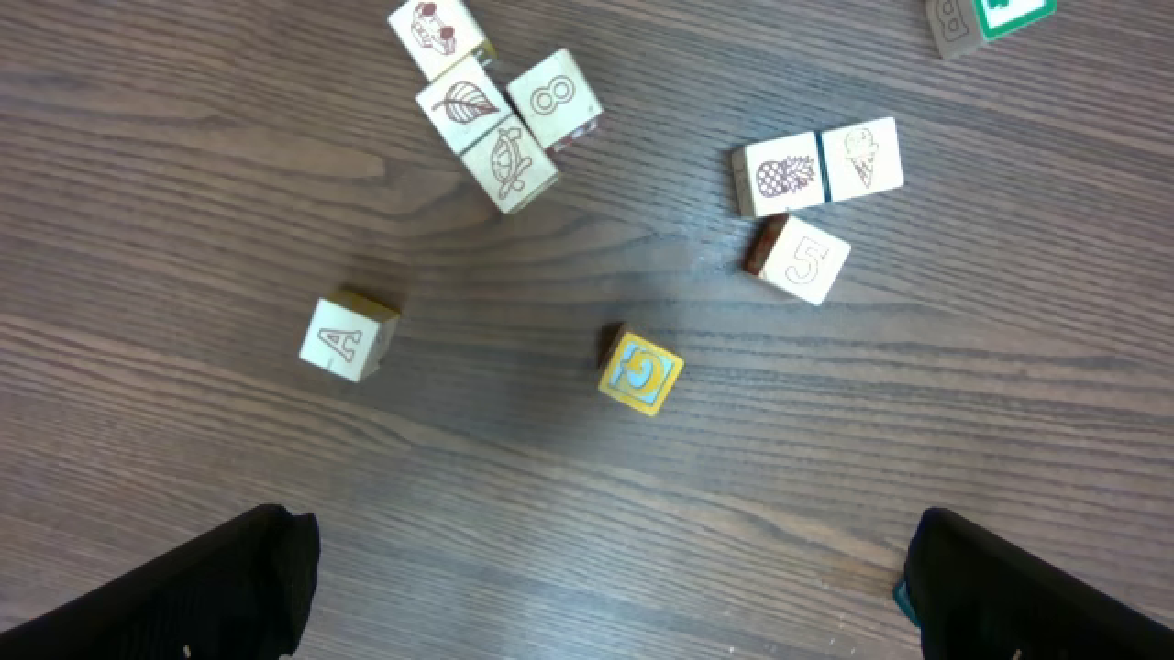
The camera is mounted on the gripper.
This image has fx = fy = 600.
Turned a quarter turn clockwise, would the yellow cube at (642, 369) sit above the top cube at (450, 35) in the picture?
no
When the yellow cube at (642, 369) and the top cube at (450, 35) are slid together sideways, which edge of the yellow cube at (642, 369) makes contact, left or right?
left
